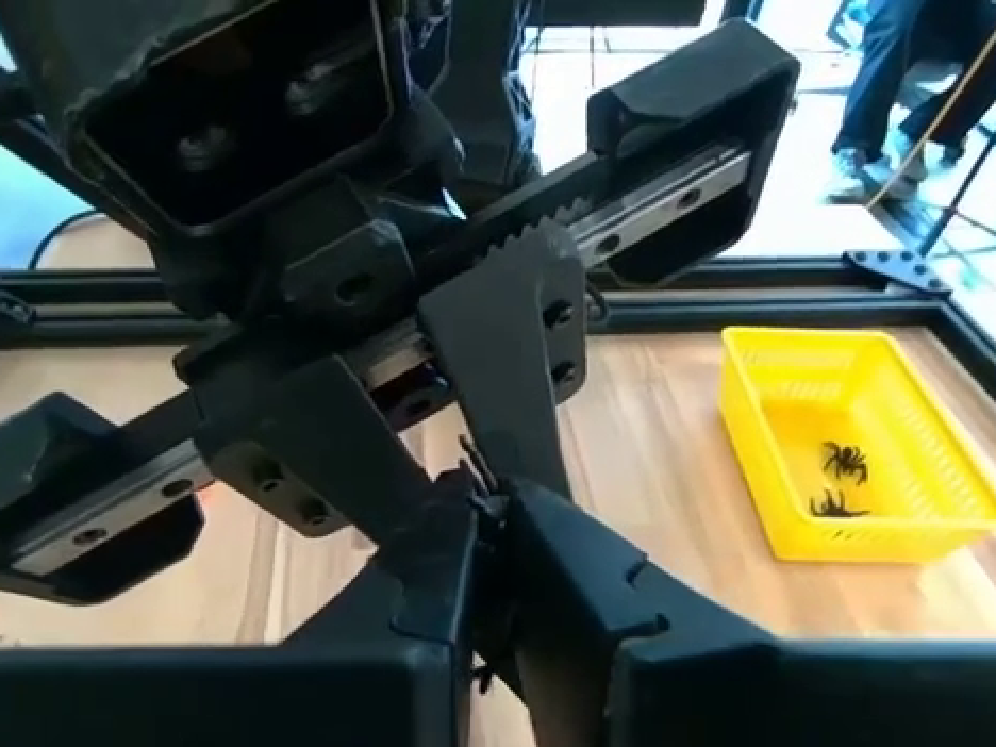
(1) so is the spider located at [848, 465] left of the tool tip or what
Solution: No.
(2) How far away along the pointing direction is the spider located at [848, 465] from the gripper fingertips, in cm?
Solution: That'd be 29.5 centimetres.
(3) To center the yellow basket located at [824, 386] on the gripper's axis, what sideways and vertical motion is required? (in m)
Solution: Shift 0.256 metres to the right and 0.110 metres down.
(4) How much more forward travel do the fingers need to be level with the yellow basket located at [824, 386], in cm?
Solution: 34.3 centimetres along the approach axis.
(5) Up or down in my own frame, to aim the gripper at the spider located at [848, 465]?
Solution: To aim directly at the spider located at [848, 465], the end effector must shift, in its own frame, down.
